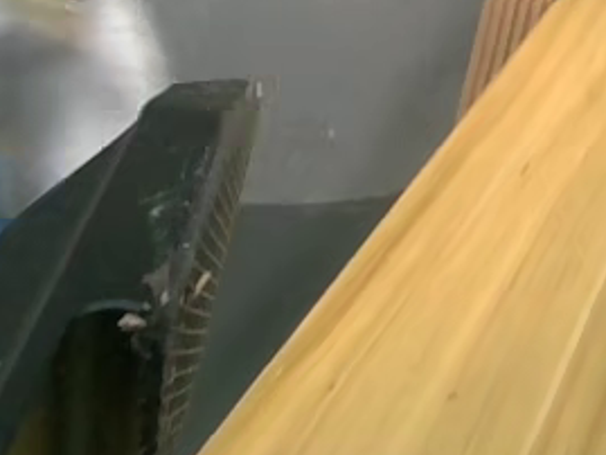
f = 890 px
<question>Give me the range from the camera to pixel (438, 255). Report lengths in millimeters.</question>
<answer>It's roughly 411 millimeters from the lens.</answer>
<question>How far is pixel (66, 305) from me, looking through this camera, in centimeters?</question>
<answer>About 6.6 centimeters from the camera.</answer>
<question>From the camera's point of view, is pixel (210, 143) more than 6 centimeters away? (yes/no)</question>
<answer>Yes.</answer>
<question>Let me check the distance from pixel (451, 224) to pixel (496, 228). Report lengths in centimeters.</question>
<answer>Close to 2.2 centimeters.</answer>
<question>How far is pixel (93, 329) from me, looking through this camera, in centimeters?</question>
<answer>Around 6.7 centimeters.</answer>
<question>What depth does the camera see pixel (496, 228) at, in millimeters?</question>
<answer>About 419 millimeters from the camera.</answer>
